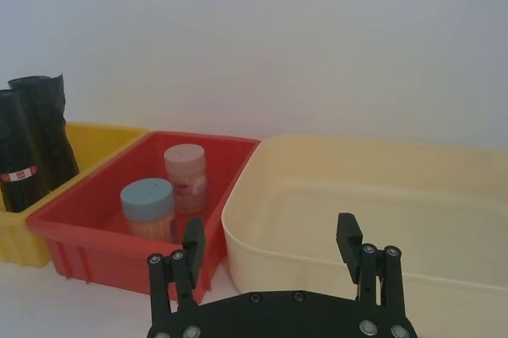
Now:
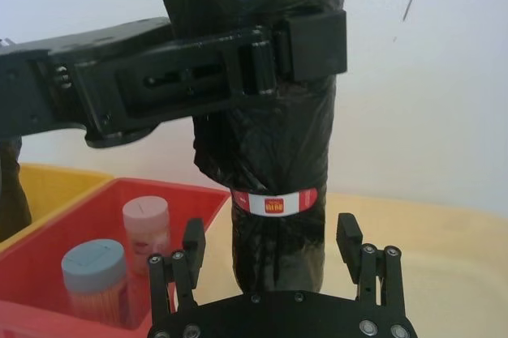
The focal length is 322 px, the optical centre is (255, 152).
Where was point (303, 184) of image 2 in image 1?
moved
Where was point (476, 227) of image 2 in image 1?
[498, 167]
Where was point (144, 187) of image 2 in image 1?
[179, 138]
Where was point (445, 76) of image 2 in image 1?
[473, 18]
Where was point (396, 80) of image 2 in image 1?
[422, 25]
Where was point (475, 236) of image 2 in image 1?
[497, 176]
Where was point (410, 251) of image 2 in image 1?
[431, 192]
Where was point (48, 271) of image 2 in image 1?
[103, 210]
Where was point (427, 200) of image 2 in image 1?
[449, 145]
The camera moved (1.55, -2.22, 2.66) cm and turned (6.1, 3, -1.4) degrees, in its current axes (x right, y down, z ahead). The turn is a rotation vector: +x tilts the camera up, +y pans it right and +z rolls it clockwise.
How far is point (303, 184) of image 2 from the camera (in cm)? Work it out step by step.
In image 1: it moved, so can't triangulate
Estimated depth ≈ 12.9 cm
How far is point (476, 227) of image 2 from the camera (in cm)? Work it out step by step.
In image 1: (498, 167)
Lens distortion: small
Without the rotation = (498, 167) rotated by (-6.1, -3, 1.4) degrees = (474, 206)
Shift in y = 206 - 227 = -21 px
Pixels from centre = 206 - 152 = 54 px
Depth = (focal length * move down - pixels from centre * move ahead) / shift = (322 * (-2.22) - 54 * 2.66) / (-21) = (-714.84 - 143.64) / (-21) = -858.48 / (-21) = 40.9 cm
